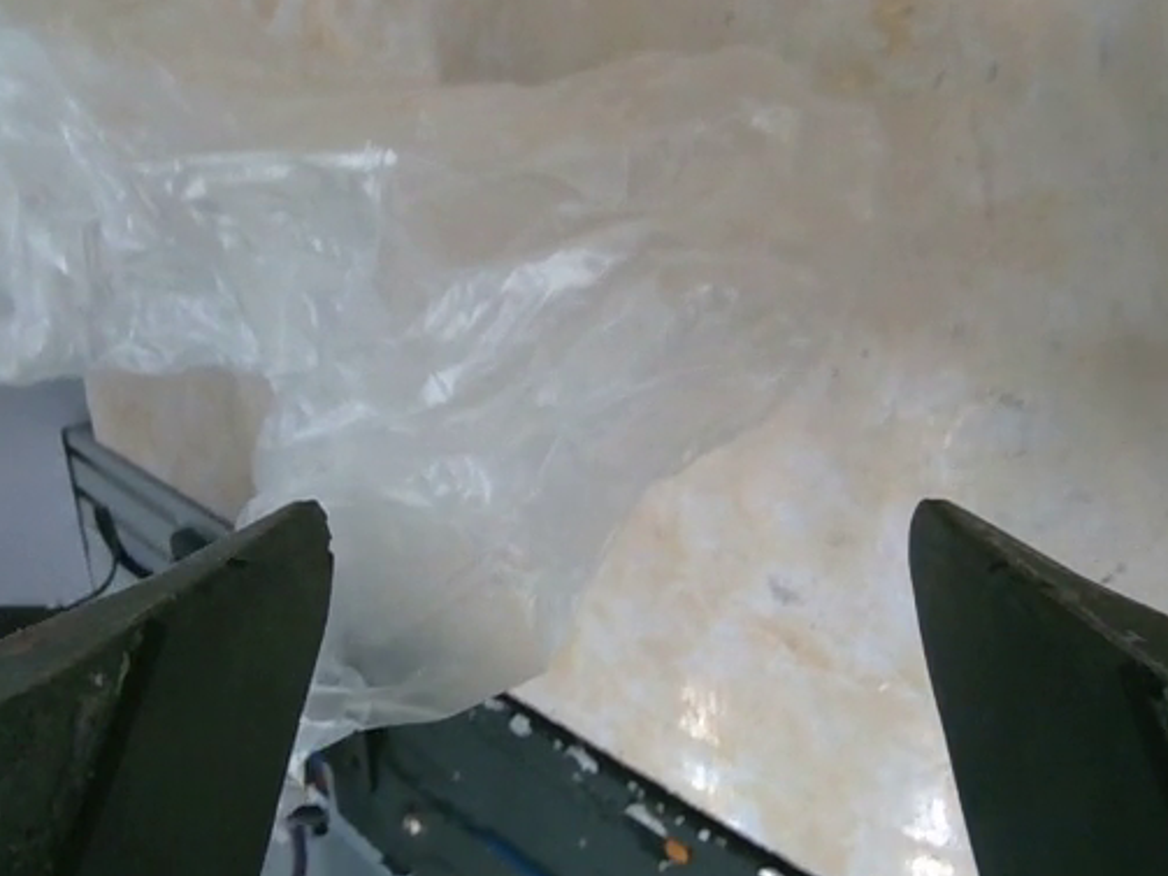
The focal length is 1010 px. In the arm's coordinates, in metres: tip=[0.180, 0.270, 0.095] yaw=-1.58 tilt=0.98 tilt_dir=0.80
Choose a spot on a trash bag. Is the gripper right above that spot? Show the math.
Trash bag: pixel (19, 175)
Where the gripper would land: (922, 410)
Offset right in the image ≈ -0.125 m
Offset up in the image ≈ 0.046 m
Image right, in the arm's axes = (cos(yaw), sin(yaw)) = (cos(-1.58), sin(-1.58)) = (-0.009, -1.000)
Image up, in the arm's axes = (-sin(yaw), cos(yaw)) = (1.000, -0.009)
Move = offset right × image right + offset up × image up = -0.125 × (-0.009, -1.000) + 0.046 × (1.000, -0.009) = (0.047, 0.125) m
Goal = tip + move = (0.180, 0.270) + (0.047, 0.125) = (0.227, 0.395) m
Distance to move = √(0.047² + 0.125²) = 0.134 m
Lined up (within 0.02 m)? 0.134 ≥ 0.02, so no
